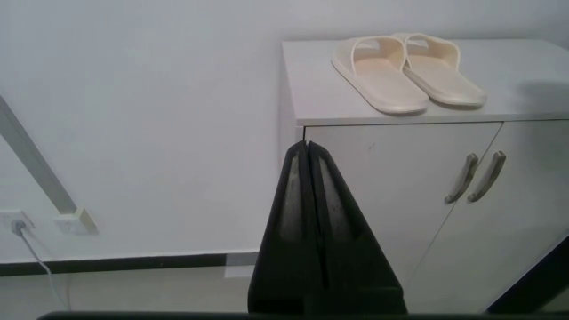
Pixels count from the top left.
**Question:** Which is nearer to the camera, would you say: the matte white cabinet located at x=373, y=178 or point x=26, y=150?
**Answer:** The matte white cabinet located at x=373, y=178.

